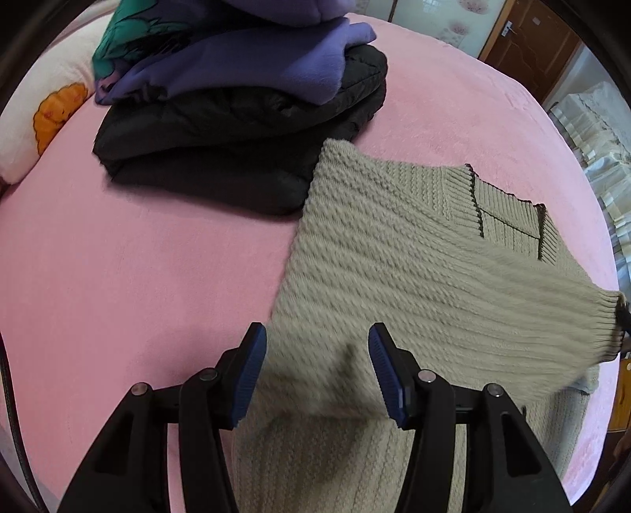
**Okay, the surface at [261, 116] versus the surface at [482, 287]: which one's closer to the camera?**
Should be the surface at [261, 116].

**Okay, the surface at [442, 173] versus the surface at [157, 96]: which one's closer to the camera?**
Should be the surface at [157, 96].

**For this image, determine the depth of the surface at [250, 108].**
Estimated at 4.8 inches.

